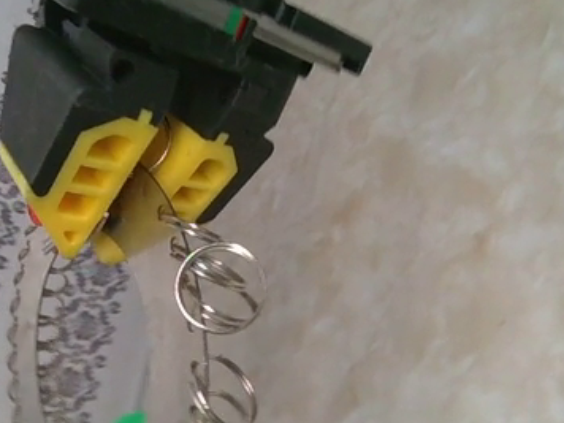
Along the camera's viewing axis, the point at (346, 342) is 480 millimeters out.
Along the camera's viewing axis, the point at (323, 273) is 528 millimeters out.
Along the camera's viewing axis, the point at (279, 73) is 177 millimeters out.
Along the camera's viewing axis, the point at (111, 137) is 167 millimeters out.
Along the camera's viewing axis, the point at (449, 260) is 451 millimeters out.
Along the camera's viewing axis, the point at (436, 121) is 516 millimeters out.
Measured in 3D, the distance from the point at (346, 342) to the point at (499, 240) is 135 millimeters.
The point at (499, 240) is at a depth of 431 millimeters.
